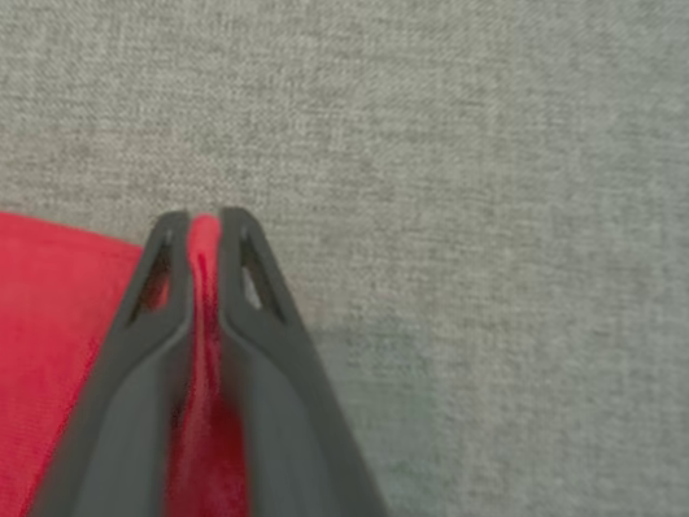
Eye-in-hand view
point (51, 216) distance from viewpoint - 10 cm
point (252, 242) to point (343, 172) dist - 3 cm
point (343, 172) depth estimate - 11 cm
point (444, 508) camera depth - 11 cm
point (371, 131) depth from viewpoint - 11 cm
